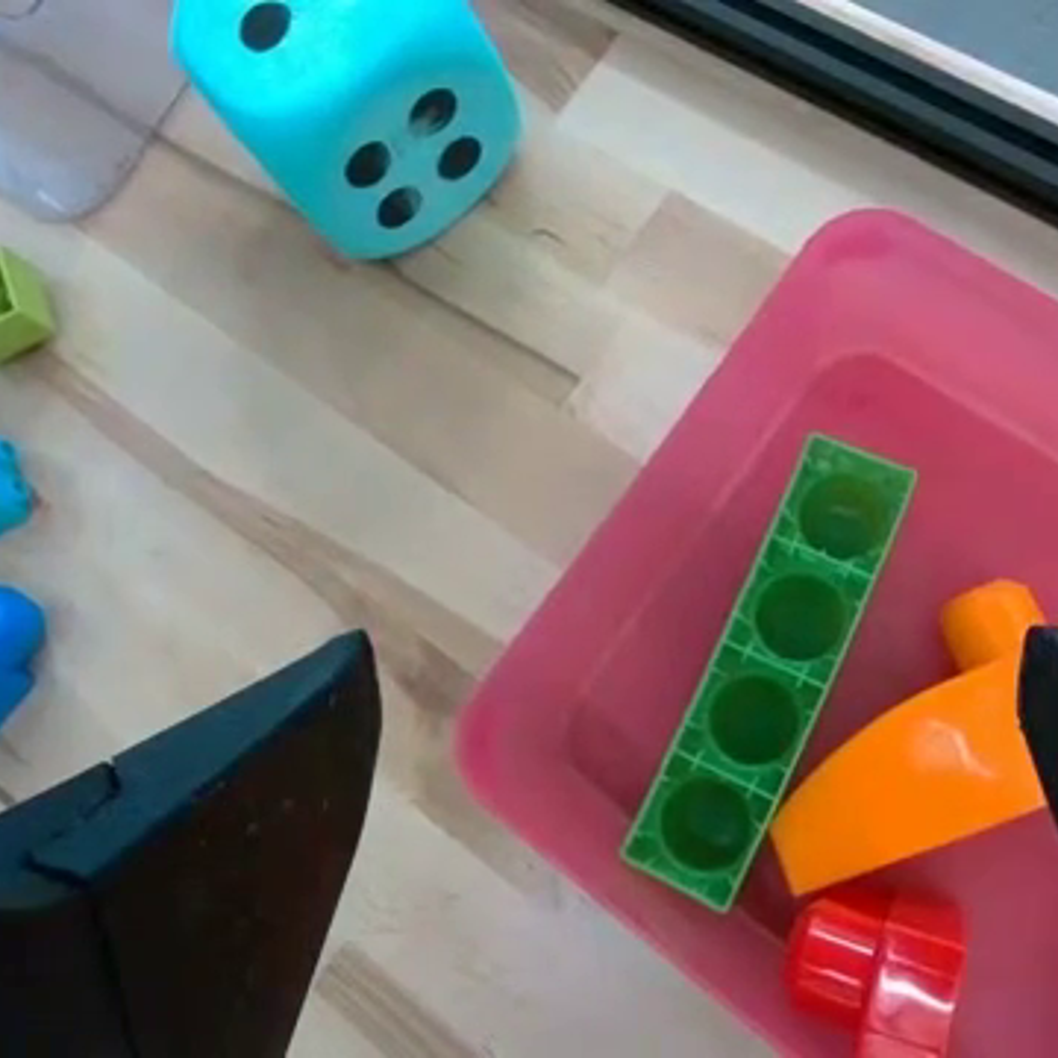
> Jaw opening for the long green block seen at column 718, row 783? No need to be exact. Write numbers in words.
Thirty-one millimetres.
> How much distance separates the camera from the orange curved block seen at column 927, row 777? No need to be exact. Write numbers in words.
Two hundred forty-five millimetres.
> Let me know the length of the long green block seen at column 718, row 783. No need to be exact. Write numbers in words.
One hundred twenty-six millimetres.
